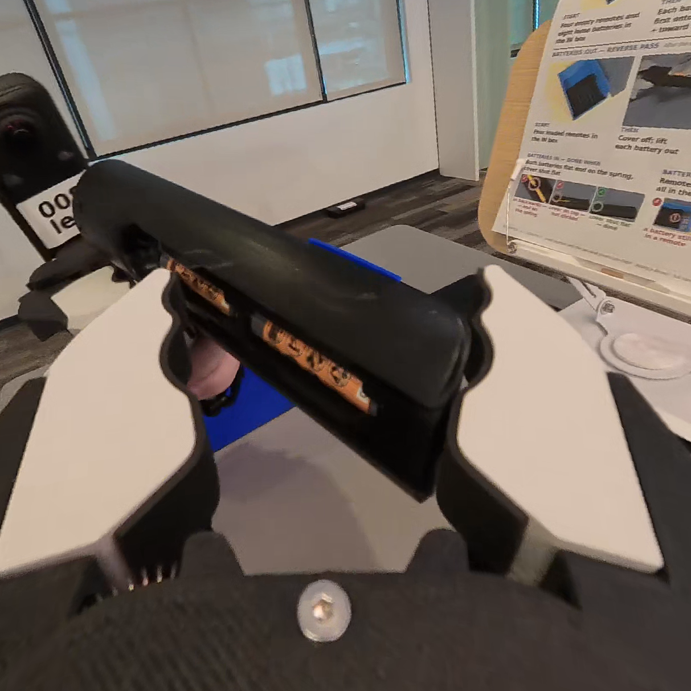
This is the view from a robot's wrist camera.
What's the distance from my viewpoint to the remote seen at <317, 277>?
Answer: roughly 10 centimetres
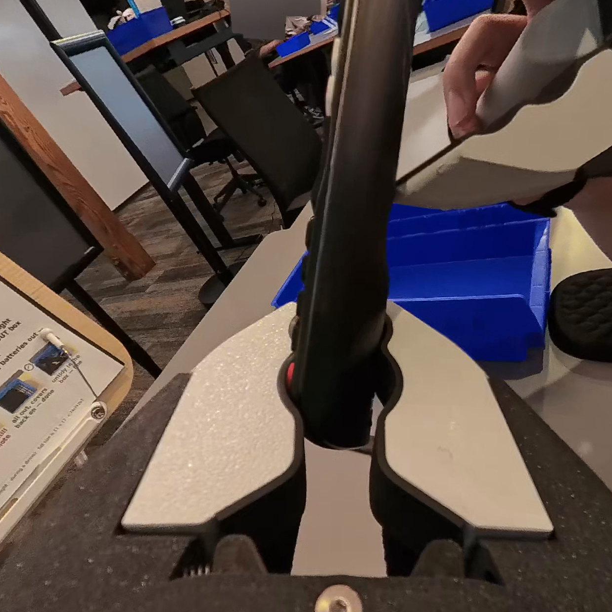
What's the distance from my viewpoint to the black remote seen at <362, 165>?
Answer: roughly 9 centimetres
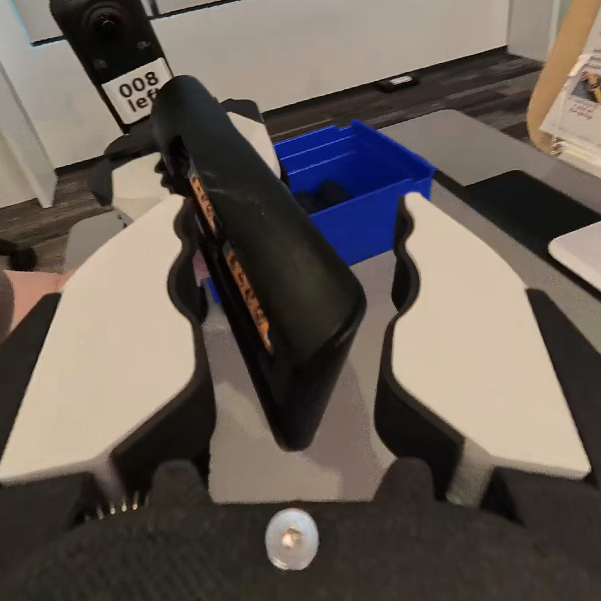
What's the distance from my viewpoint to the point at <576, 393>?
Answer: roughly 7 centimetres
